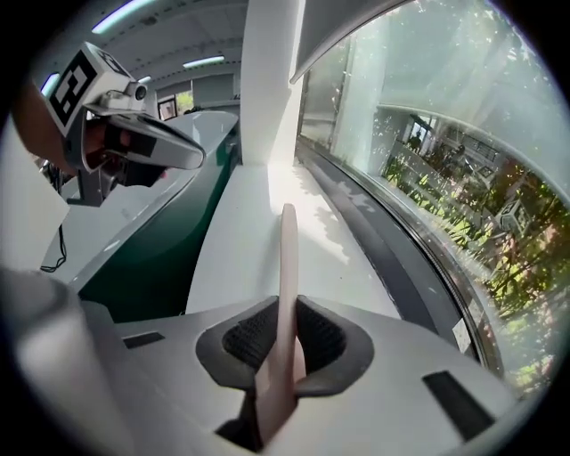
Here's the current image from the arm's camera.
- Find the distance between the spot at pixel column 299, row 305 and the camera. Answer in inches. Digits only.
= 3.8
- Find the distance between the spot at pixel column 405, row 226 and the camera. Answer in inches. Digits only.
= 8.5
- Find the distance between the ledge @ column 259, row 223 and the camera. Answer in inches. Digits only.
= 10.5
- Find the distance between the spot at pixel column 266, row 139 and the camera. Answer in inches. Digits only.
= 18.2
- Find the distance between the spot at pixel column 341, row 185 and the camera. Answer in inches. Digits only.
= 12.7
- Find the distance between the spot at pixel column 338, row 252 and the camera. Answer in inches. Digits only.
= 9.0
